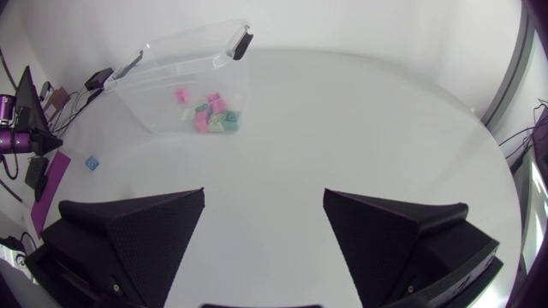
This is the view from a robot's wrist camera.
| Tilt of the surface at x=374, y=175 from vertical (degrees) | 90 deg |
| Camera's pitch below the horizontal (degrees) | 54 deg |
